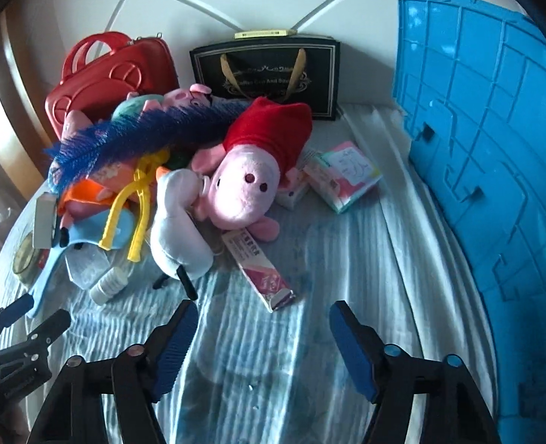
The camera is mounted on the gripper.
Give me the depth of the surface at (434, 197).
(A) 139 millimetres (B) 614 millimetres (C) 66 millimetres (D) 292 millimetres
(D) 292 millimetres

the surface at (310, 435) or the surface at (337, 215) nearer to camera
(A) the surface at (310, 435) (B) the surface at (337, 215)
(A) the surface at (310, 435)

Answer this for the image: the surface at (354, 152) closer to the camera than the surface at (275, 390)?
(A) Yes (B) No
(B) No

Can you tell how far the surface at (438, 199) is from the camera?
(A) 81 millimetres (B) 186 millimetres (C) 282 millimetres (D) 122 millimetres
(C) 282 millimetres

I need the actual distance from the surface at (434, 197) to the surface at (438, 199), not the on-screen one. Report lengths in millimeters. Roughly is fine.
10 millimetres

Give me the range from the camera to the surface at (300, 208).
(A) 142 millimetres (B) 292 millimetres
(B) 292 millimetres

If you stretched a string from the surface at (337, 215) straight to the surface at (275, 390), how long would it be?
(A) 456 millimetres (B) 209 millimetres
(B) 209 millimetres

